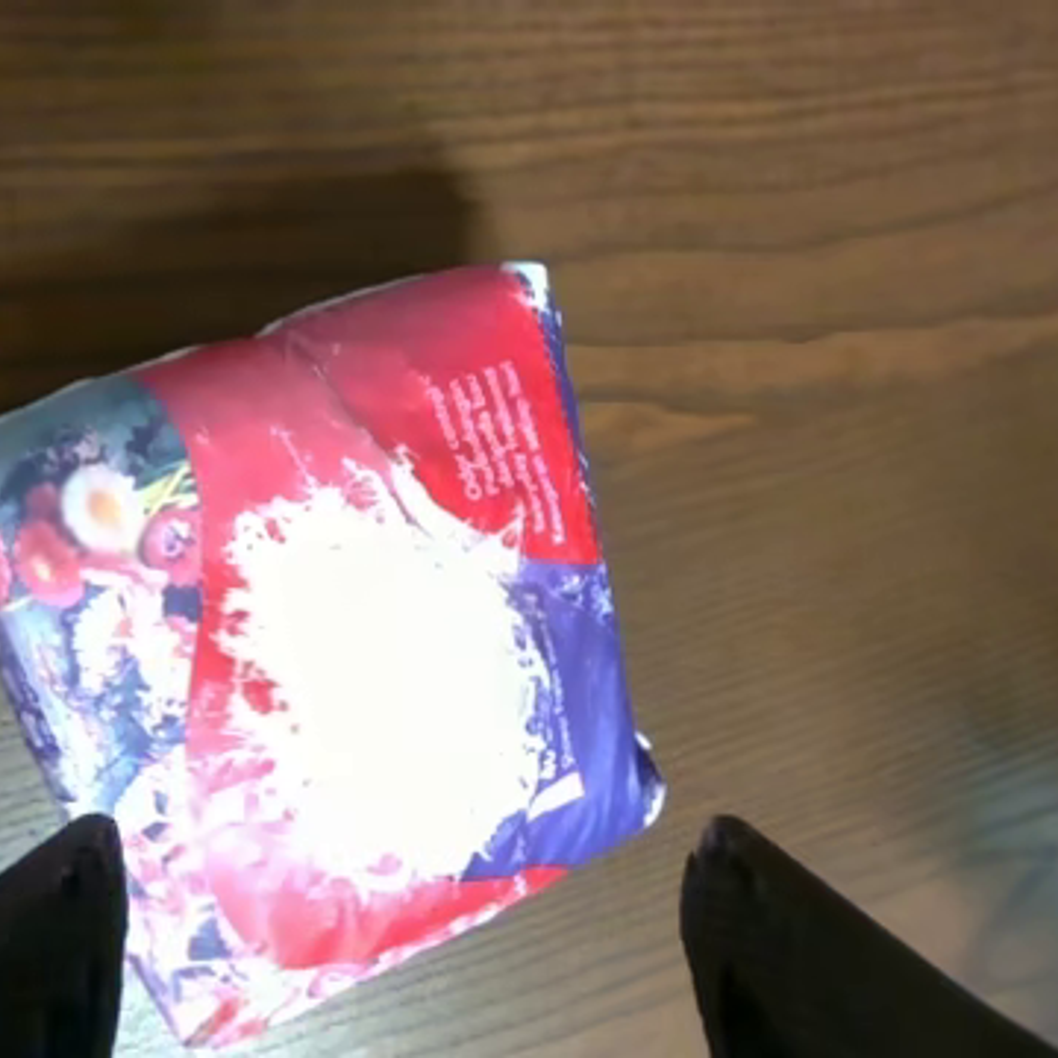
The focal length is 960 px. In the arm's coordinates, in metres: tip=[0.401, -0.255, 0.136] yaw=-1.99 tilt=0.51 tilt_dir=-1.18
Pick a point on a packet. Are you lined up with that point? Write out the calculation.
Packet: pixel (312, 621)
Going straight down, the gripper lands at: (233, 681)
Error right in the picture ~ 0.014 m
Error up in the picture ~ 0.010 m
Picture right, in the arm's axes = (cos(yaw), sin(yaw)) = (cos(-1.99), sin(-1.99)) = (-0.407, -0.913)
Picture up, in the arm's axes = (-sin(yaw), cos(yaw)) = (0.913, -0.407)
Move = error right * picture right + error up * picture up = 0.014 * (-0.407, -0.913) + 0.010 * (0.913, -0.407) = (0.003, -0.017) m
New position = tip + move = (0.401, -0.255) + (0.003, -0.017) = (0.404, -0.272) m
Distance to move = sqrt(0.003**2 + (-0.017)**2) = 0.017 m
Lined up (within 0.02 m)? 0.017 < 0.02, so yes
